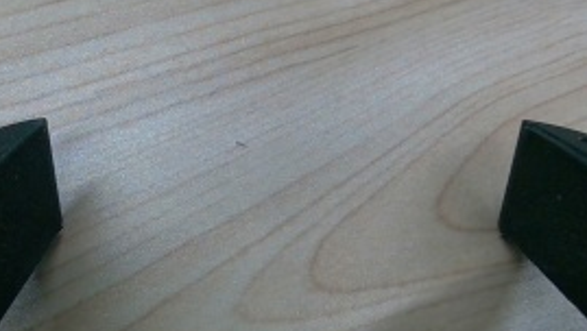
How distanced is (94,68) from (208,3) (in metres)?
0.033

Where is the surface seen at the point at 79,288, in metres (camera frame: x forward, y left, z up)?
(0.089, 0.041, -0.024)

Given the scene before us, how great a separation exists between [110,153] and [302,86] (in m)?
0.046

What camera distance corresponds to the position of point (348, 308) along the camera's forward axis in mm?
93

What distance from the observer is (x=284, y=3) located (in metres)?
0.119

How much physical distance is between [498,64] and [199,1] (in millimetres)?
75

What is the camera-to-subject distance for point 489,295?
0.319 feet

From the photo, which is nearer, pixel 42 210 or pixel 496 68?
pixel 42 210

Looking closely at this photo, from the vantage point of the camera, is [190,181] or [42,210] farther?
[190,181]

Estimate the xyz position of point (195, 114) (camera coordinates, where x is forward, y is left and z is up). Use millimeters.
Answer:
(105, 22, 12)

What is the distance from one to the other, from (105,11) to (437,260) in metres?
0.095

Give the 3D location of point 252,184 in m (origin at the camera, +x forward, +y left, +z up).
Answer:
(0.100, 0.009, -0.004)

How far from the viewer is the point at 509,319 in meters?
0.096

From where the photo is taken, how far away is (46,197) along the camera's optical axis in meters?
0.079

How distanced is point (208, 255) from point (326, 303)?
2.4cm

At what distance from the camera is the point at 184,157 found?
0.101m

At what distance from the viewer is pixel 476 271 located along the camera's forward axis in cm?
9.9

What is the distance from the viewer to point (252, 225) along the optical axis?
97 mm

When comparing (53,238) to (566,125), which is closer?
(53,238)

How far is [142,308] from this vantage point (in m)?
0.089

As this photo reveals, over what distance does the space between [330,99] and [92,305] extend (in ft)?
0.218
